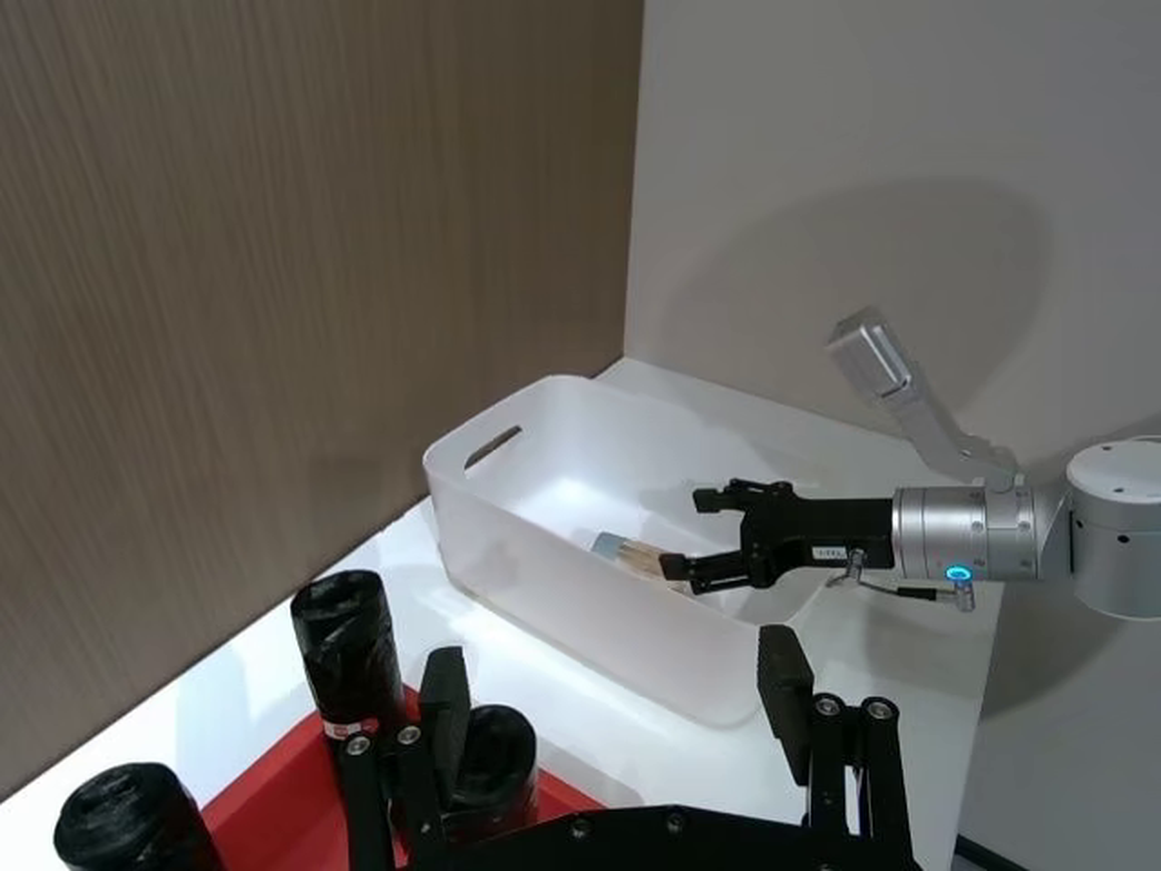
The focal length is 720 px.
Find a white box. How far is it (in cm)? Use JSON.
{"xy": [603, 458], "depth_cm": 68.7}
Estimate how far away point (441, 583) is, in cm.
60.2
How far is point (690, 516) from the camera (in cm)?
65.3
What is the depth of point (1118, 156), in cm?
59.2
